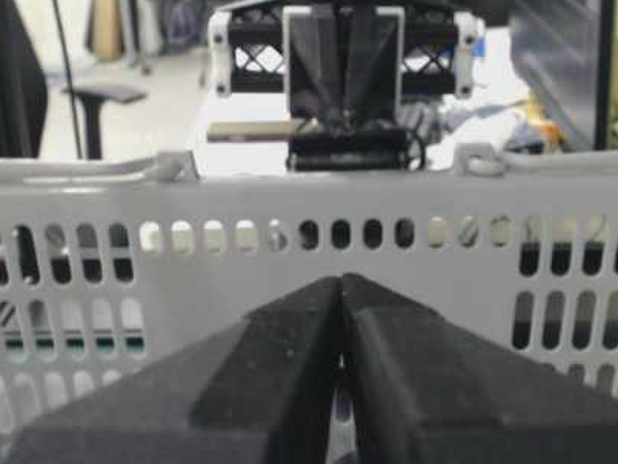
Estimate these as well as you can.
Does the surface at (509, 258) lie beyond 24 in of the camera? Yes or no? no
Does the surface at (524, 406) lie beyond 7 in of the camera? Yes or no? no
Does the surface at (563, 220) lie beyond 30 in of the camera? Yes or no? no
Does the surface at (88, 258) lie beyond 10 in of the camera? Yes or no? yes
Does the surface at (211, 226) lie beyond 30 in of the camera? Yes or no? no
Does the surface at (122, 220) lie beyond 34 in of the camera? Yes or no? no
